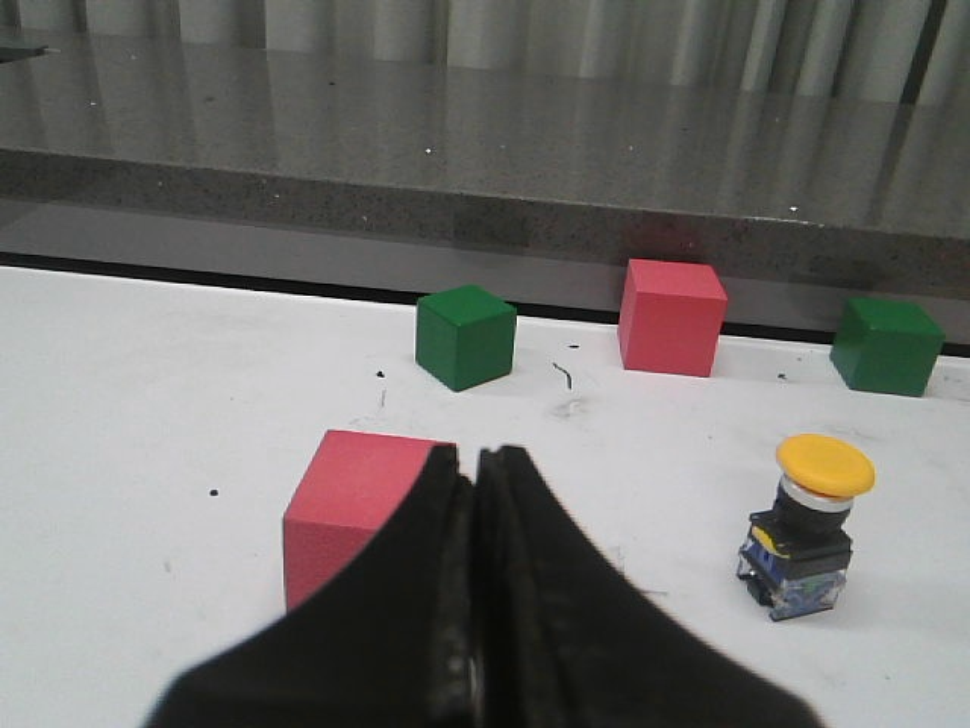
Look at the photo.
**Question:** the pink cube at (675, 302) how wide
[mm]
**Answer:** About 71 millimetres, judging by the image.

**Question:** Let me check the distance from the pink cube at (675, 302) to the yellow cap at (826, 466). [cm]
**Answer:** I'd say 20.1 centimetres.

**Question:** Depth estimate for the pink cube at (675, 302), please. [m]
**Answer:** About 0.489 metres.

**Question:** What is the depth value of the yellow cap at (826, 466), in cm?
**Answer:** It's roughly 30.3 centimetres from the lens.

